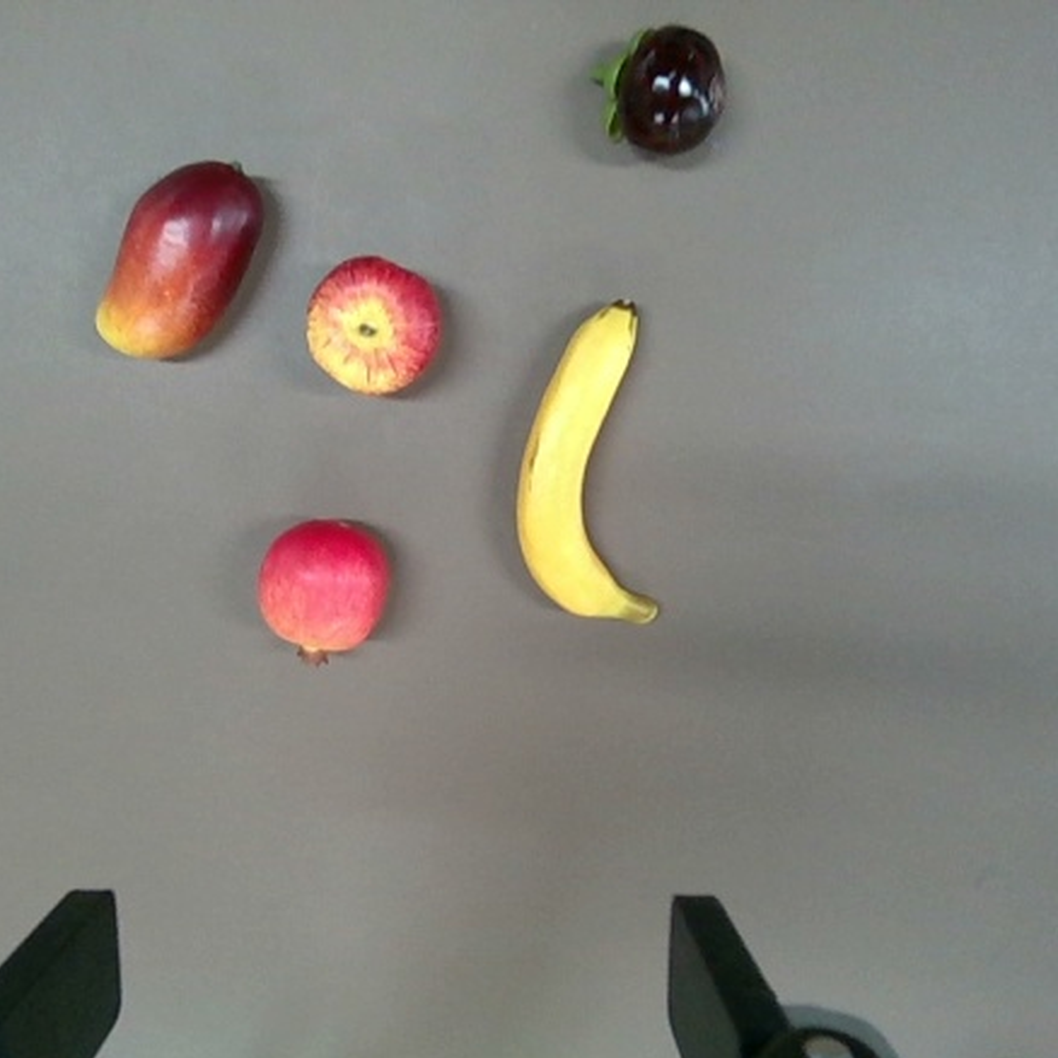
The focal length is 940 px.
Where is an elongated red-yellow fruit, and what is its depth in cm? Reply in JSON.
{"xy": [194, 228], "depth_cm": 49.8}
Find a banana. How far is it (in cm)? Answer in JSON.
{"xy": [566, 561], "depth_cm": 55.4}
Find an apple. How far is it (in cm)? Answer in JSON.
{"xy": [373, 320], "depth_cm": 49.8}
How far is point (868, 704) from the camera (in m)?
0.60
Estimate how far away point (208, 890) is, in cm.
66.3
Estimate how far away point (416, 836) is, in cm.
64.3
